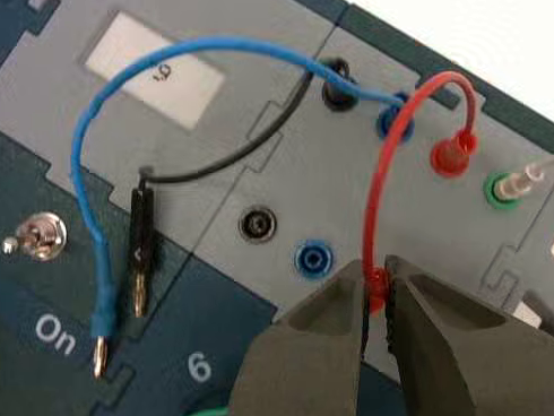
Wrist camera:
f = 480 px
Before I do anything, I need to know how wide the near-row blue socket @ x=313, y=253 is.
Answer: 0.014m
